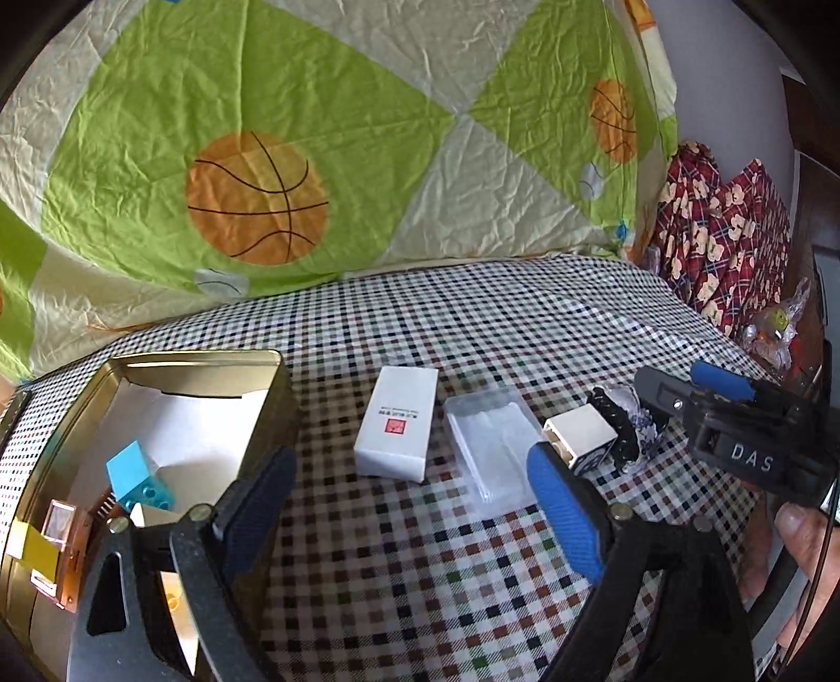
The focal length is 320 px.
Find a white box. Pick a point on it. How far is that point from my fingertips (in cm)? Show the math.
Where the fingertips would meet: at (410, 442), depth ≈ 13.1 cm
White box: at (392, 441), depth ≈ 17.3 cm
Forward = object depth - fingertip depth = 17.3 - 13.1 = 4.2 cm
Right of the fingertips ≈ -1.0 cm
Down from the fingertips ≈ 1.1 cm
Total distance = √(forward² + right² + down²) = √(4.2² + (-1.0)² + 1.1²) = 4.5 cm
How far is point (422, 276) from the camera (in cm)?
40.6
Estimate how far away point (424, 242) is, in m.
0.387
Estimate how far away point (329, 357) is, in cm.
27.7
